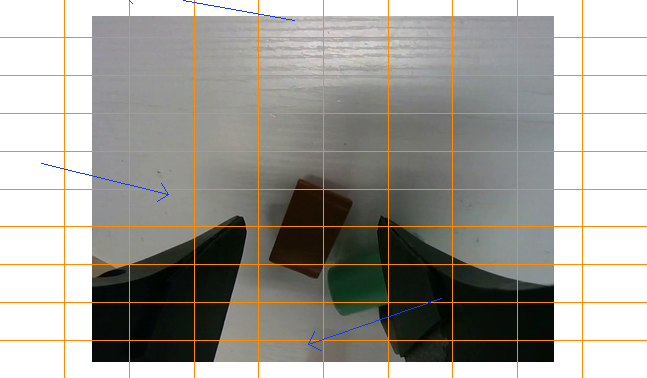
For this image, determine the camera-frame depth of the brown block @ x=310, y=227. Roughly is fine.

0.15 m

